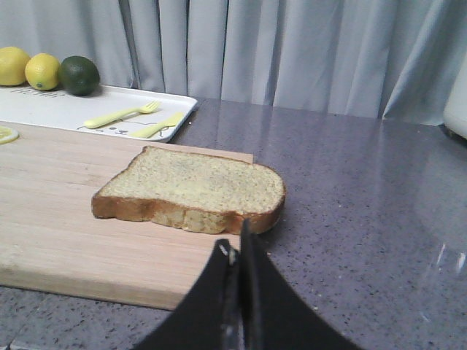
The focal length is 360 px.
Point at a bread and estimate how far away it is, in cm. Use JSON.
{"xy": [195, 192], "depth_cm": 28.7}
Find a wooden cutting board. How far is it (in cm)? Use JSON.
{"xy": [57, 249], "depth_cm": 23.4}
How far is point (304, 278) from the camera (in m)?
0.26
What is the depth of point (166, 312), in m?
0.22
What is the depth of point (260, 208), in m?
0.27
